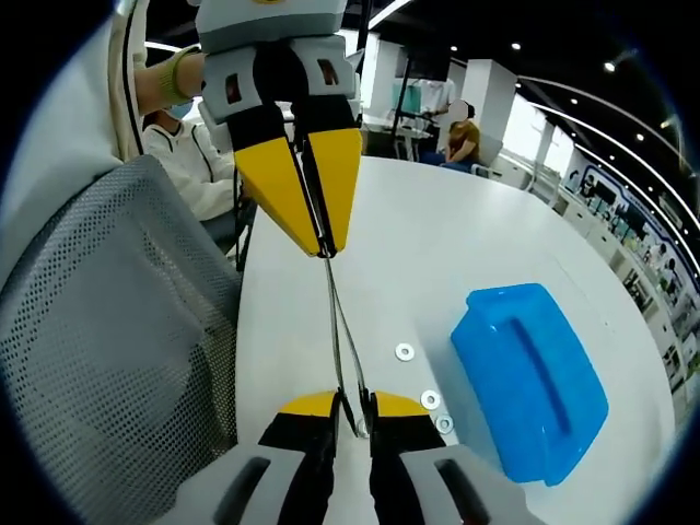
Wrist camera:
1. Estimate the camera's range to the surface at x=263, y=202. Answer in a sentence.
Its depth is about 74 millimeters.
2. Checking: how far is the surface at x=515, y=121 from my camera right now? Tell me briefly.
About 3021 millimeters.
3. The surface at x=269, y=455 and the surface at x=288, y=393: which of them is farther from the lens? Tell me briefly.
Looks like the surface at x=288, y=393.
4. distance camera the surface at x=322, y=133
Tell me briefly.
Somewhere near 74 millimeters.
5. Is the surface at x=483, y=170 in excess of 900 millimeters from the lens? Answer yes or no.
Yes.
6. Could you estimate how far the surface at x=476, y=146 is from the camera? Tell me briefly.
Maybe 1554 millimeters.
7. Measure the straight-line distance from the surface at x=269, y=455 to the surface at x=322, y=133. Tell me briefly.
Roughly 108 millimeters.
